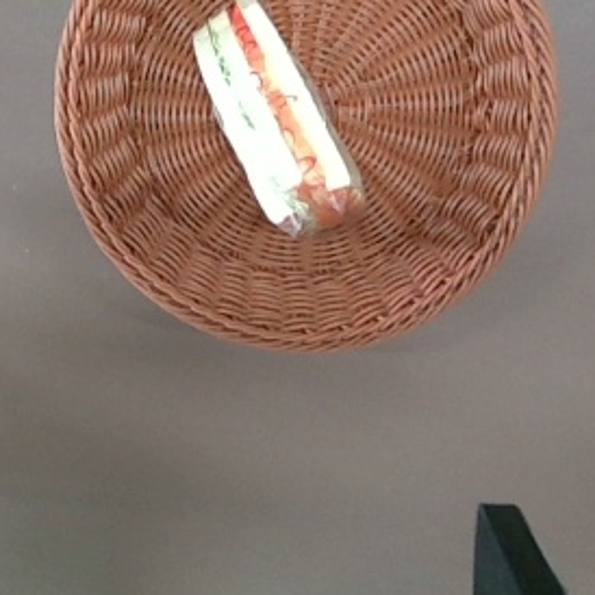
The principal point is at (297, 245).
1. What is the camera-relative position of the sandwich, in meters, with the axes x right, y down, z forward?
(-0.013, -0.069, 0.452)
